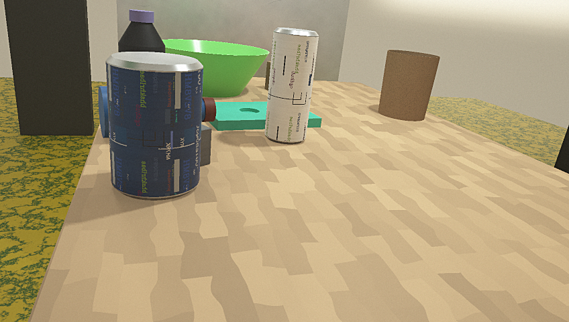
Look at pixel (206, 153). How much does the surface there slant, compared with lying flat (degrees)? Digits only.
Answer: 90
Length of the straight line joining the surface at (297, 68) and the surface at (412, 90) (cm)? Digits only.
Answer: 27.9
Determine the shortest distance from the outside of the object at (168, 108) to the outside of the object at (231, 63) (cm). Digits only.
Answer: 28.1
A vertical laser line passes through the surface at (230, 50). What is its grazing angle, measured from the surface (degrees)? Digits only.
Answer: 30
